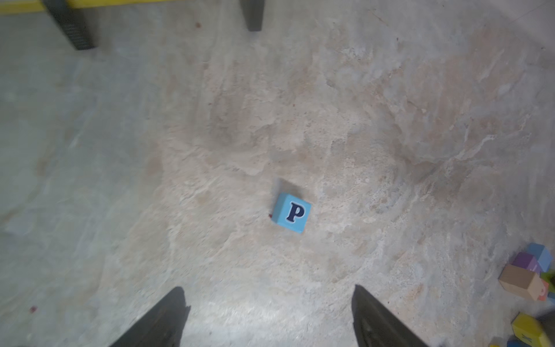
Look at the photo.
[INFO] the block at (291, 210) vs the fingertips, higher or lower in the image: higher
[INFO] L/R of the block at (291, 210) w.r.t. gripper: right
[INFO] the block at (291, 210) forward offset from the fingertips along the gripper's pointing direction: 0.088 m
